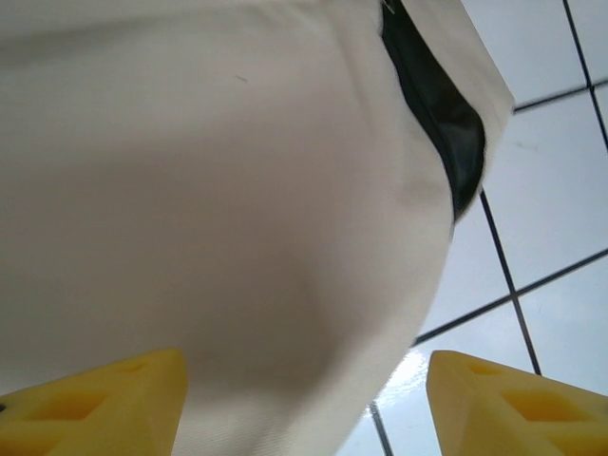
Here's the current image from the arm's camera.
Does the camera see the surface at column 265, row 56 at a greater distance than the surface at column 572, row 159?
=> no
Tell me the distance between the camera and the surface at column 601, row 256. Measure in millimetres.
=> about 227 millimeters
Does the surface at column 485, row 36 appear deeper in the image than the surface at column 294, row 70?
=> yes
how far is the surface at column 572, row 159 from the surface at column 294, row 70 in real life
Measure in millimetres.
=> about 184 millimeters
Give me the direct distance from the surface at column 354, row 69 to the surface at column 485, row 36. Measure in millimetres.
=> about 109 millimeters
